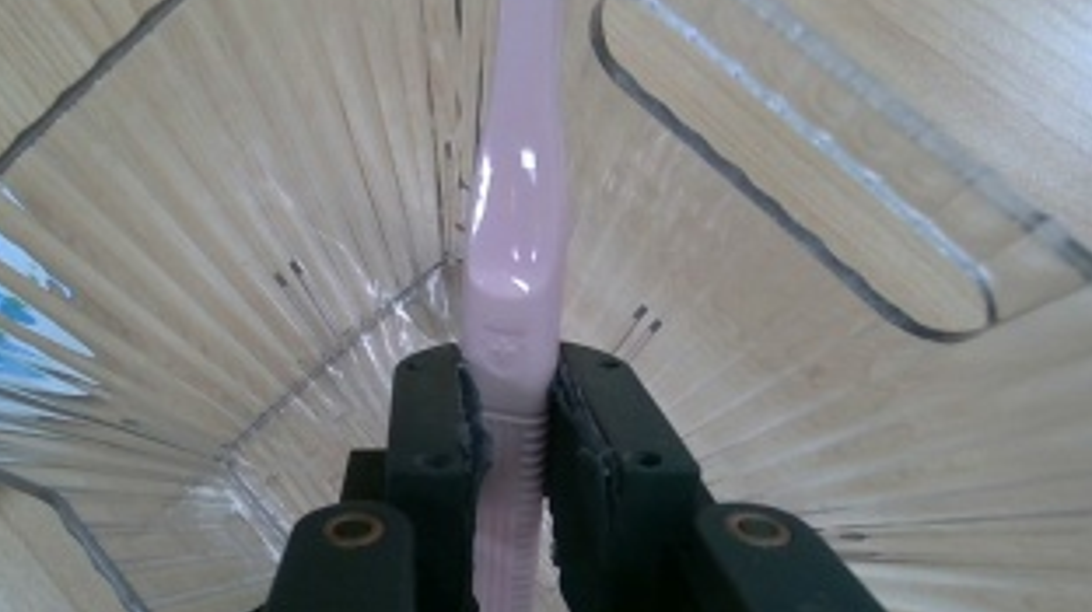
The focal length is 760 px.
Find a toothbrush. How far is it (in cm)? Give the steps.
Location: (519, 215)
Edges: (468, 359), (555, 367)
Apparent size = √((555 - 468)² + (367 - 359)²) = 87 px
True size ≈ 1.0 cm
Depth = focal length × true size / apparent size = 760 × 1.0 / 87 = 8.7 cm
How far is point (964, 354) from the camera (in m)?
0.178
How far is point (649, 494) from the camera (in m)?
0.074
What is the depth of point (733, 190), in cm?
19.1
